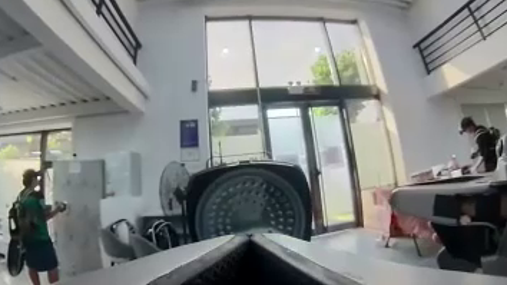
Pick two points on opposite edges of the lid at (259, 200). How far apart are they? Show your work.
True size: about 25.5 cm
Endpoints: (185, 201), (309, 200)
Apparent size = sqrt((309 - 185)^2 + (201 - 200)^2) = 124 px
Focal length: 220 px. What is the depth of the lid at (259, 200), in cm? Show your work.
Depth = focal length * true size / apparent size = 220 * 25.5 / 124 = 45.2 cm
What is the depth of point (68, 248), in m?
2.375
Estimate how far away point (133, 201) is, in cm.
269.8
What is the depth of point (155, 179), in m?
3.120
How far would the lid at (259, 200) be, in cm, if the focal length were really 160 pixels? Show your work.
Depth = focal length * true size / apparent size = 160 * 25.5 / 124 = 32.9 cm
